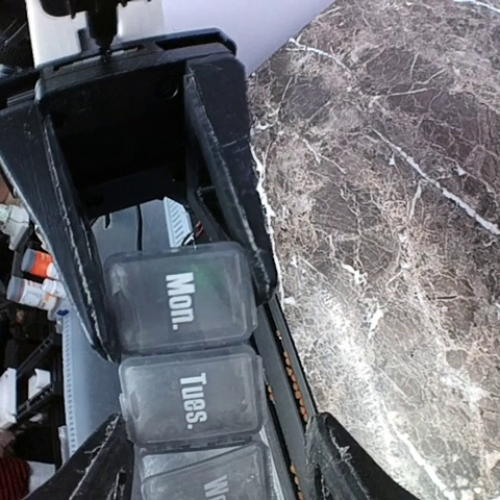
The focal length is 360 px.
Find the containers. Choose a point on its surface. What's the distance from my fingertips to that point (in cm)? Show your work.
Where the fingertips would meet: at (219, 431), depth ≈ 9.4 cm
Containers: at (181, 343), depth ≈ 9.3 cm
Forward = object depth - fingertip depth = 9.3 - 9.4 = -0.1 cm
Right of the fingertips ≈ -1.0 cm
Down from the fingertips ≈ -2.7 cm
Total distance = √(forward² + right² + down²) = √((-0.1)² + (-1.0)² + (-2.7)²) = 2.9 cm
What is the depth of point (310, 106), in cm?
41.2
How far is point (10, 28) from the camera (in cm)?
12.9
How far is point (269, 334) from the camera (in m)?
0.36
